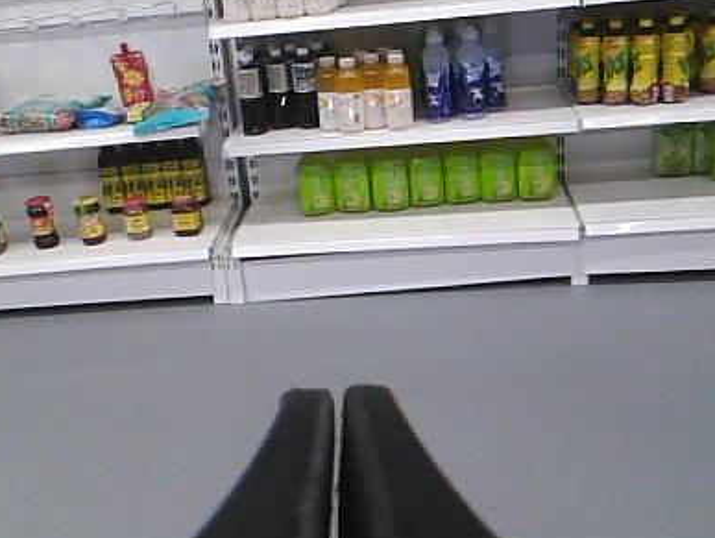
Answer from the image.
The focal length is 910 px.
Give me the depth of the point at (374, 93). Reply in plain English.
The estimated depth of the point at (374, 93) from the camera is 2.23 meters.
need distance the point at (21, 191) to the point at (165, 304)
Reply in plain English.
A string stretched from the point at (21, 191) to the point at (165, 304) would measure 0.64 meters.
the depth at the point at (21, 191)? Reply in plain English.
The depth of the point at (21, 191) is 2.70 meters.
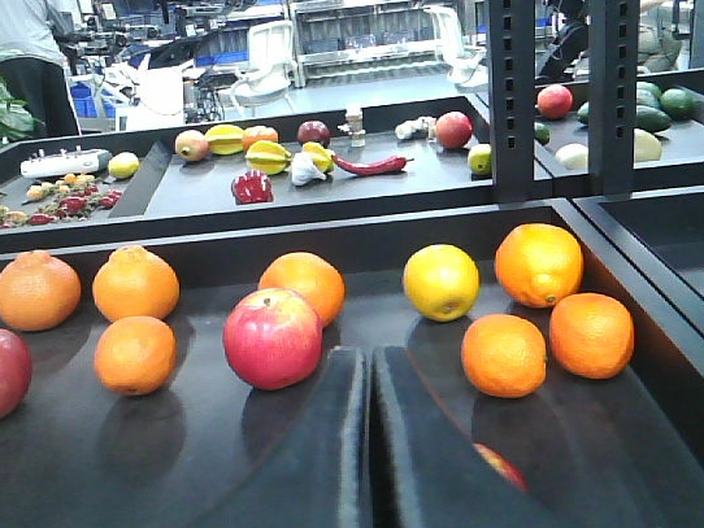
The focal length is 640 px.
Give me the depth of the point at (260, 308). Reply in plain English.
The estimated depth of the point at (260, 308) from the camera is 0.62 meters.
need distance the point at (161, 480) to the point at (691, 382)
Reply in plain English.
A string stretched from the point at (161, 480) to the point at (691, 382) would measure 0.42 meters.
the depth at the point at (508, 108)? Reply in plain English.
The depth of the point at (508, 108) is 0.82 meters.
